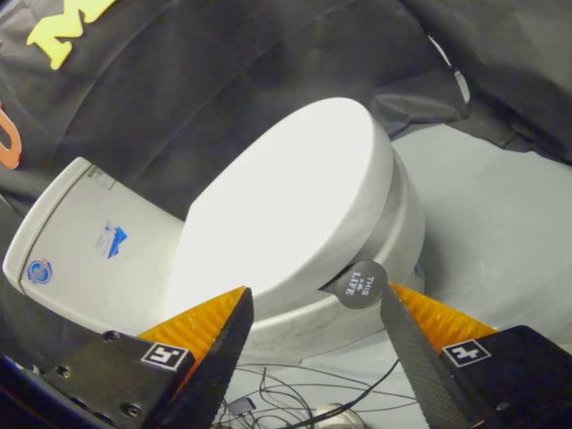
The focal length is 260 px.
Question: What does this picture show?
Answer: A gripper with two dark and orange fingers holds a round grey object with writing on it in front of a white toilet, with dark cloth behind and cables below.

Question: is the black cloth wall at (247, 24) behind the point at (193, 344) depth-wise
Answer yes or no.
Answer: Yes

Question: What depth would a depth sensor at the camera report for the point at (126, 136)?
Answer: 820 mm

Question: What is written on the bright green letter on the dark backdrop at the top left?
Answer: The letter is yellow, an M.

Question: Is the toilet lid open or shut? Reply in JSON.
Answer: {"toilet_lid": "shut"}

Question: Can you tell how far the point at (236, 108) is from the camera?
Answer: 881 mm

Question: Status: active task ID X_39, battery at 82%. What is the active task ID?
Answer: The active task ID is X_39.

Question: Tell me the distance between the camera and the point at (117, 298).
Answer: 364 mm

